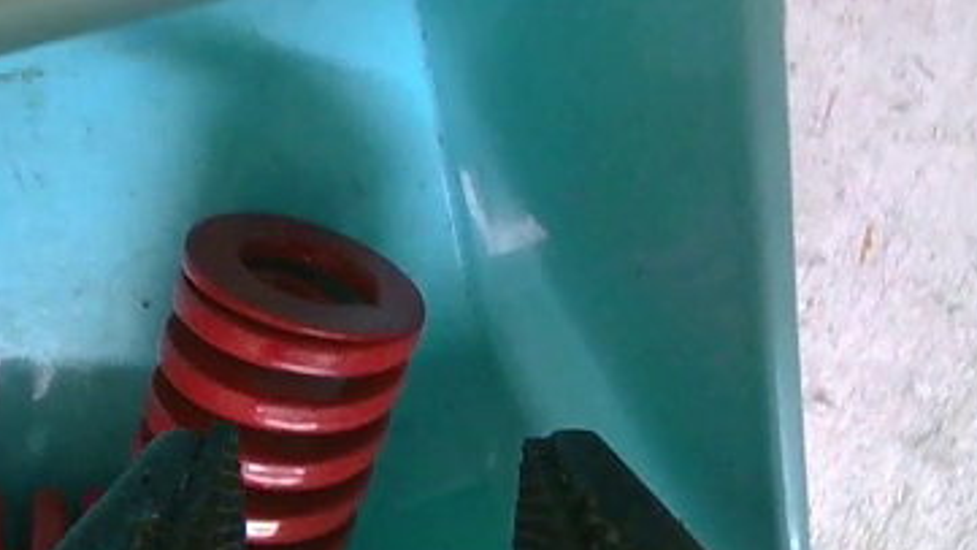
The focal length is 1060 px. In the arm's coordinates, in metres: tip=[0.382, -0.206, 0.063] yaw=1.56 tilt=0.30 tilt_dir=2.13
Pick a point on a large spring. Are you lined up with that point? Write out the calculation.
Large spring: pixel (293, 329)
Where the gripper would land: (340, 363)
Error right in the picture ~ -0.005 m
Error up in the picture ~ 0.005 m
Picture right, in the arm's axes = (cos(yaw), sin(yaw)) = (cos(1.56), sin(1.56)) = (0.011, 1.000)
Picture up, in the arm's axes = (-sin(yaw), cos(yaw)) = (-1.000, 0.011)
Move = error right * picture right + error up * picture up = -0.005 * (0.011, 1.000) + 0.005 * (-1.000, 0.011) = (-0.005, -0.005) m
Goal = tip + move = (0.382, -0.206) + (-0.005, -0.005) = (0.377, -0.211) m
Distance to move = sqrt((-0.005)**2 + (-0.005)**2) = 0.007 m
Lined up (within 0.02 m)? 0.007 < 0.02, so yes
